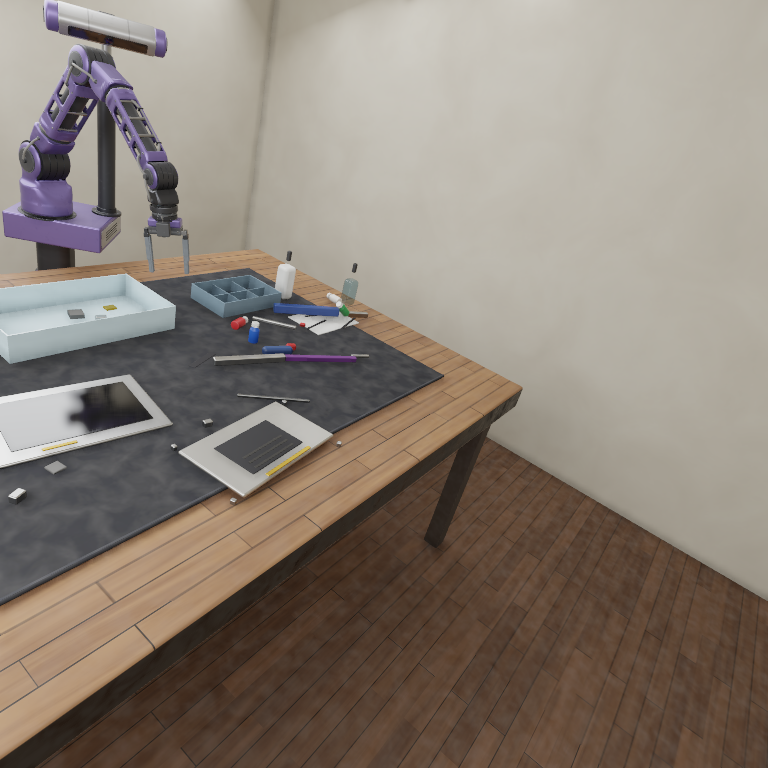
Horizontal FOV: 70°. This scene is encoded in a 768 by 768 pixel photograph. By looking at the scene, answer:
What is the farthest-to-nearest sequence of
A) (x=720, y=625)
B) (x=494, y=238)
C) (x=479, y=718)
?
(x=494, y=238) → (x=720, y=625) → (x=479, y=718)

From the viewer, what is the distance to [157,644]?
767mm

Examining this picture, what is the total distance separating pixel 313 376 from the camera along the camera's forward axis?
149.8cm

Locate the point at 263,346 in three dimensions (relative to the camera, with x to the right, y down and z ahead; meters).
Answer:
(-0.350, -0.109, 1.577)

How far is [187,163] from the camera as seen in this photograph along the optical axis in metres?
2.959

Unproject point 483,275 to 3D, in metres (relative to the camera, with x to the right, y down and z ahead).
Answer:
(0.484, -0.527, 2.638)

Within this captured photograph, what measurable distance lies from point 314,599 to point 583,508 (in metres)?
1.400

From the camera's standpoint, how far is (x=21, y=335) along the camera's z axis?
3.962 feet

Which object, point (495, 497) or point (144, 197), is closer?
point (495, 497)

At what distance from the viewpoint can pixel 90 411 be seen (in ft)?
3.698

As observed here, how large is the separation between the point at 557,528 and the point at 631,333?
0.897m

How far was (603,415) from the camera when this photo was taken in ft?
8.131

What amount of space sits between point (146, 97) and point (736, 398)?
2.963 metres

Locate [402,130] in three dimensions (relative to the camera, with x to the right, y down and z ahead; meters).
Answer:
(0.091, -1.253, 2.683)

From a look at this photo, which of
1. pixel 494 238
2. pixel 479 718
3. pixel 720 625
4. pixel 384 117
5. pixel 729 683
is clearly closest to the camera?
pixel 479 718

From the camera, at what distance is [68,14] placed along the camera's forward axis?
4.763ft

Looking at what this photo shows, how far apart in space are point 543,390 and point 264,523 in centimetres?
190.3

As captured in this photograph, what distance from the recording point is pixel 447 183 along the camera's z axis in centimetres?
262.0

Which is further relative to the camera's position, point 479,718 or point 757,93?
point 757,93

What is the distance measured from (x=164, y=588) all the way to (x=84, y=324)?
0.765 meters

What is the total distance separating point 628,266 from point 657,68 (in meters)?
0.723

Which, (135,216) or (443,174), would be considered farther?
(135,216)

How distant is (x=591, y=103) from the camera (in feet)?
7.120
